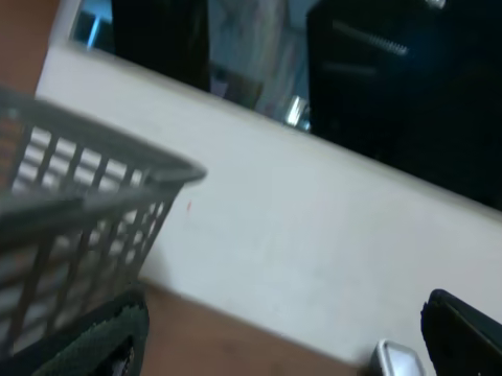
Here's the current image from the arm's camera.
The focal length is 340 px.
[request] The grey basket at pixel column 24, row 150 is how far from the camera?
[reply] 40.5 centimetres.
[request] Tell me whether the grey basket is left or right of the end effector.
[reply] Left.
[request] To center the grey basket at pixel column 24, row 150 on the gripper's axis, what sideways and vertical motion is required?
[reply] 31.3 centimetres to the left, then 6.5 centimetres down.
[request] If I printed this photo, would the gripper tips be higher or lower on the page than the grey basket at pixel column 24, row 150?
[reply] Lower.
